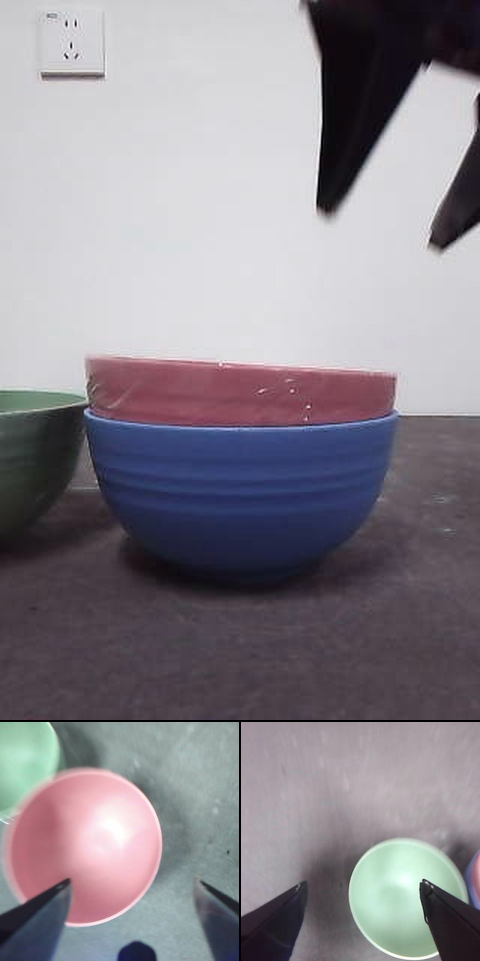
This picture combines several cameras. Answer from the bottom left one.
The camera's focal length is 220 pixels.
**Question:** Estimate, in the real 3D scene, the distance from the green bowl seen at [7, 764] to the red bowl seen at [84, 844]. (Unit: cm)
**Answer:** About 16.9 cm, straight-line.

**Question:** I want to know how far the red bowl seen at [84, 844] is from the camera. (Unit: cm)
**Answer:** The camera is 28.6 cm from the red bowl seen at [84, 844].

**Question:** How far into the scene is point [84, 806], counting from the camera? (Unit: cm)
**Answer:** Around 26.8 cm.

